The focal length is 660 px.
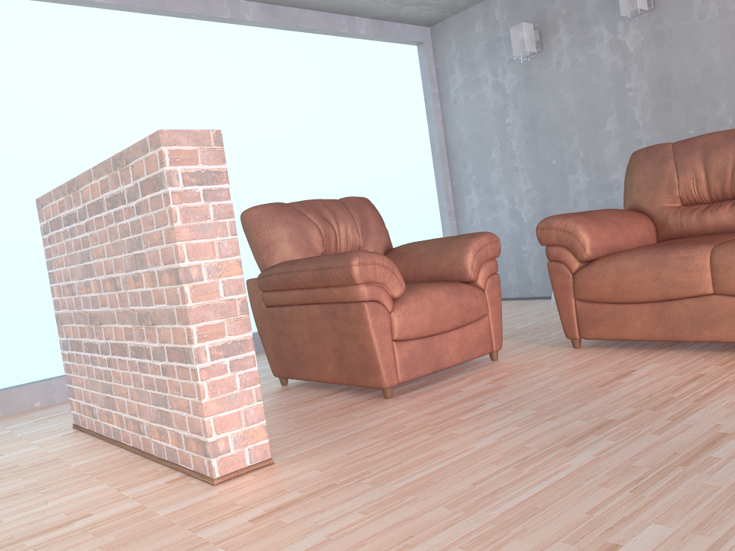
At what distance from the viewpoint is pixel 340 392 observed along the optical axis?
118 inches

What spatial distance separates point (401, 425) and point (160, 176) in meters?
1.15

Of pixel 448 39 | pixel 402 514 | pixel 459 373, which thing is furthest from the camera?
pixel 448 39

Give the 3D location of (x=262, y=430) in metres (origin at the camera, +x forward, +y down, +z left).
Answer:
(2.08, 0.49, 0.33)

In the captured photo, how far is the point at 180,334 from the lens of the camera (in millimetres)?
2004

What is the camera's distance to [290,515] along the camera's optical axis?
1.65 meters

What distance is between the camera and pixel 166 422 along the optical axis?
2190 millimetres

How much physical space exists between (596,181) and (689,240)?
1976mm

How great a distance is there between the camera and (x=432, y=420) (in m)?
2.32

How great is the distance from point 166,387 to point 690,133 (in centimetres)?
374

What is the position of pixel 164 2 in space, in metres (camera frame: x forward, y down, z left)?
(4.31, -1.77, 1.31)

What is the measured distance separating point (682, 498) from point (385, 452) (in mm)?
882

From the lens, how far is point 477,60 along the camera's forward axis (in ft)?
18.2

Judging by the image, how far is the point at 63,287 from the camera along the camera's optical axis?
286cm

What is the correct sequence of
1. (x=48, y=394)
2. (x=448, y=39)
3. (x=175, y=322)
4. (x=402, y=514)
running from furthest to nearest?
1. (x=448, y=39)
2. (x=48, y=394)
3. (x=175, y=322)
4. (x=402, y=514)

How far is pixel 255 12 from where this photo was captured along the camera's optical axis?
4.75m

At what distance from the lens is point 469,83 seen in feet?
18.5

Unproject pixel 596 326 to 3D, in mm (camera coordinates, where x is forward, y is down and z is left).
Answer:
(3074, 238, -1065)

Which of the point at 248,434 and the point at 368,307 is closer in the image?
the point at 248,434

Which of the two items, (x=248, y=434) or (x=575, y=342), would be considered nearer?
(x=248, y=434)

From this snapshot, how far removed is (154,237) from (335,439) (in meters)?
0.90

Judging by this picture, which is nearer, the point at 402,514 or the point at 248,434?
the point at 402,514

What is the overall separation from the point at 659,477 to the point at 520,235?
13.2 ft
